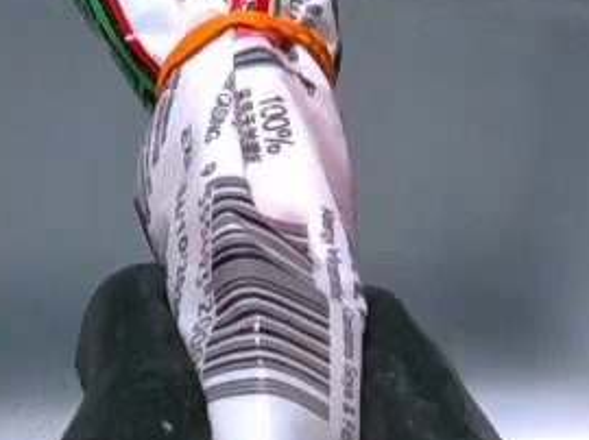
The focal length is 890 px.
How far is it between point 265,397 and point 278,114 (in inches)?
1.31

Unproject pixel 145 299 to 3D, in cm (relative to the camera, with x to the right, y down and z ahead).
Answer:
(-1.4, 0.7, 8.0)

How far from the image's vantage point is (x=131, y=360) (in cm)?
7.0

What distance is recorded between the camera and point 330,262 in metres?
0.077

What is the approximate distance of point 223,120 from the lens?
8.9cm

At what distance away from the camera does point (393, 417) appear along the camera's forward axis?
0.068m

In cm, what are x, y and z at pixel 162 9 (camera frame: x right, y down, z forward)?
(-1.7, -2.7, 11.3)

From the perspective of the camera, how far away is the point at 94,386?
0.225ft

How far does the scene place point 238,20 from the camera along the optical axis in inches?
4.17

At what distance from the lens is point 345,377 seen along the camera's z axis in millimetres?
71

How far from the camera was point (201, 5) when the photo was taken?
111 millimetres

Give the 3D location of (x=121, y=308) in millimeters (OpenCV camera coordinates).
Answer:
(-16, 8, 79)

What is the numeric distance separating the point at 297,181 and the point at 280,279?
12mm

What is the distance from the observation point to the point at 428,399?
0.225ft
